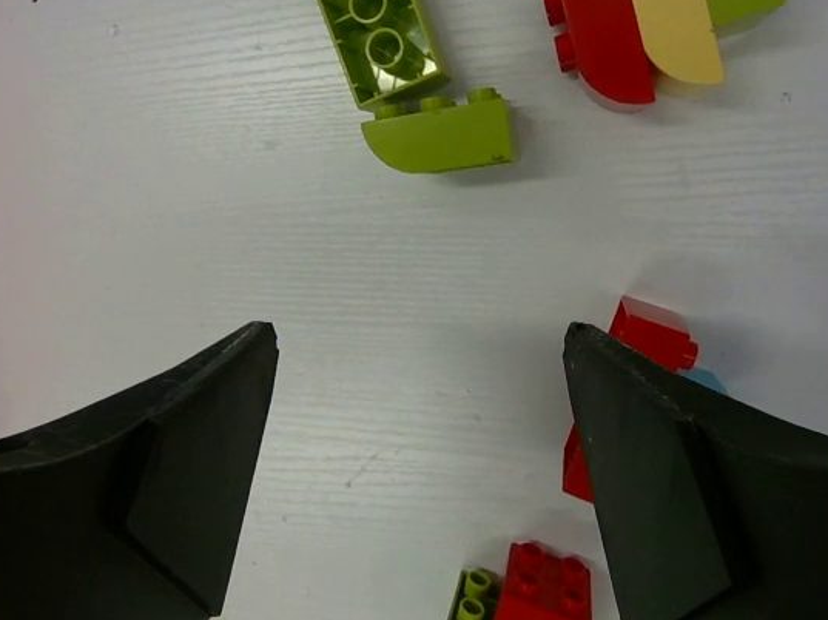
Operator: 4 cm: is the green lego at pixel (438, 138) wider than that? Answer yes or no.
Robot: No
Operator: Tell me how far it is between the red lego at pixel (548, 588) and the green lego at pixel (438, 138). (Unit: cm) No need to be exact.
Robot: 16
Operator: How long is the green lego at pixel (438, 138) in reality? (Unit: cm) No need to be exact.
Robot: 5
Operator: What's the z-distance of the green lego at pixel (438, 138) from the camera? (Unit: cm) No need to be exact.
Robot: 19
